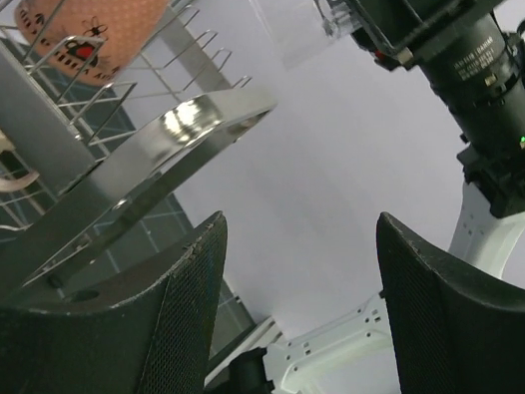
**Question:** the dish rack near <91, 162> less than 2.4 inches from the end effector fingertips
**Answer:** no

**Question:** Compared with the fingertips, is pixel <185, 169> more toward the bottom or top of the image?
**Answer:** top

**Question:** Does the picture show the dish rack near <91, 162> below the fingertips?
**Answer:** no

